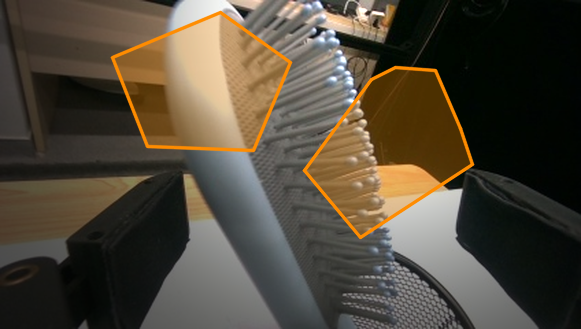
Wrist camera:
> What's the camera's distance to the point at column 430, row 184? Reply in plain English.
The estimated depth of the point at column 430, row 184 from the camera is 50.6 centimetres.
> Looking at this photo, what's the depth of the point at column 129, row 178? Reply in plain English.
The point at column 129, row 178 appears at a camera distance of 32.0 centimetres.
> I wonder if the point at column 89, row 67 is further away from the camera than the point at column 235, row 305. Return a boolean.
True
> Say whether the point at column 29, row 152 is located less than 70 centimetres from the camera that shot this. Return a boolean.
False
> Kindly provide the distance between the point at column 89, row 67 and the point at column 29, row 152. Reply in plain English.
The straight-line distance between the point at column 89, row 67 and the point at column 29, row 152 is 40.2 centimetres.
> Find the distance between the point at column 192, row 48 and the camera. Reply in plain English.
The distance from the camera to the point at column 192, row 48 is 5.7 centimetres.
